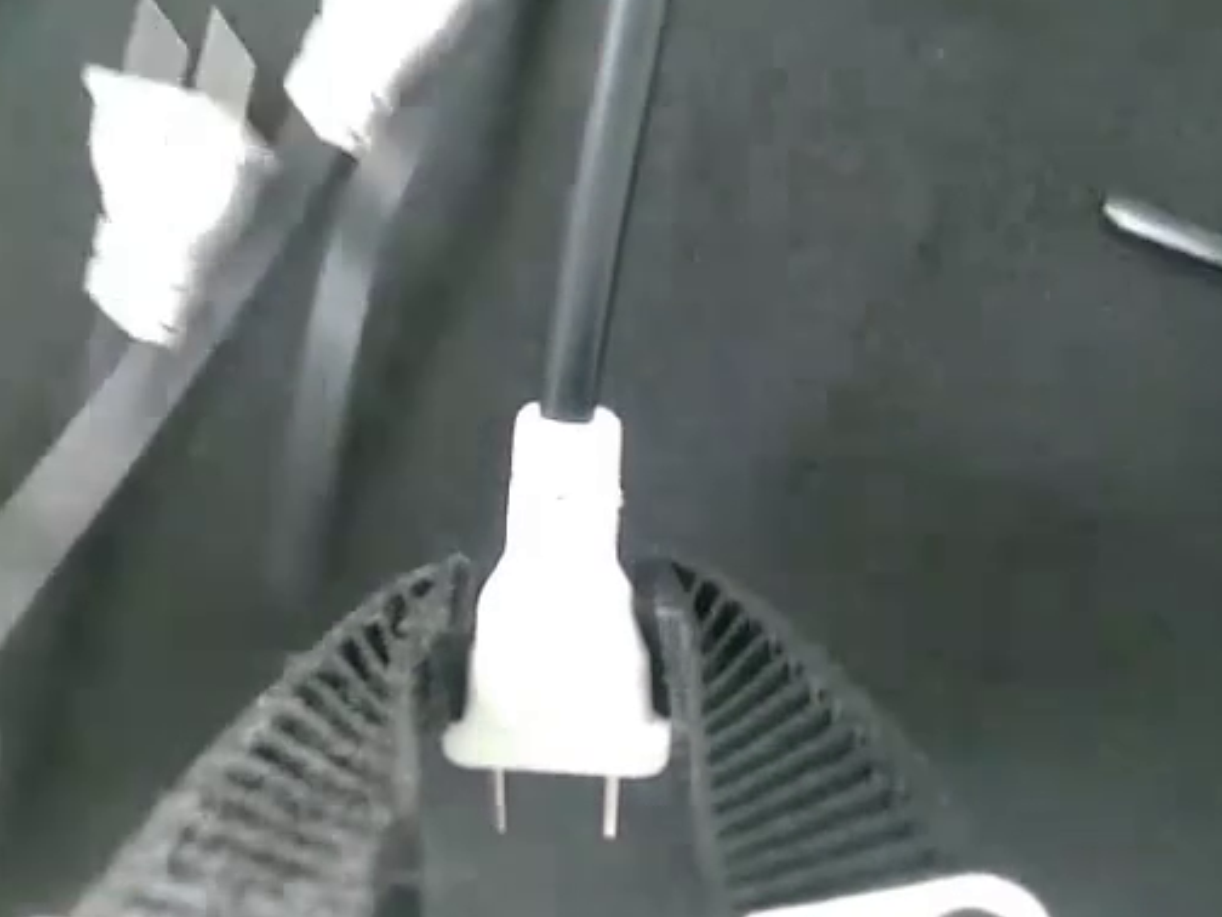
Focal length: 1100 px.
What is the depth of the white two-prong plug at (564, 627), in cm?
11.9
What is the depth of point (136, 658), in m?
0.177
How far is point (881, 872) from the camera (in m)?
0.084
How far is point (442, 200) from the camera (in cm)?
17.7
